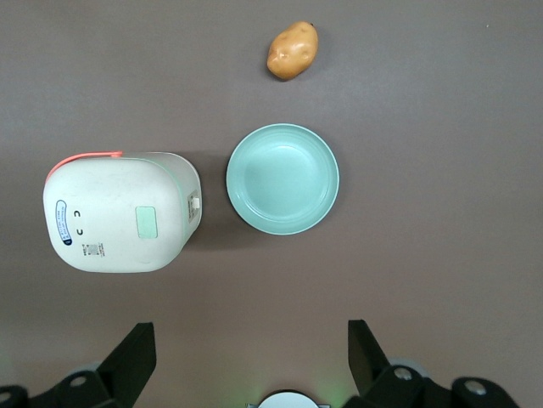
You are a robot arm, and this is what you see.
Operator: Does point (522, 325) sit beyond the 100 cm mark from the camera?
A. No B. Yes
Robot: A
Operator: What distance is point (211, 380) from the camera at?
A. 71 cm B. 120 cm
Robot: A
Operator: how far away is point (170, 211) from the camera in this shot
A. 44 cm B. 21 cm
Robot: A
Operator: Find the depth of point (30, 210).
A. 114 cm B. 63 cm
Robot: B
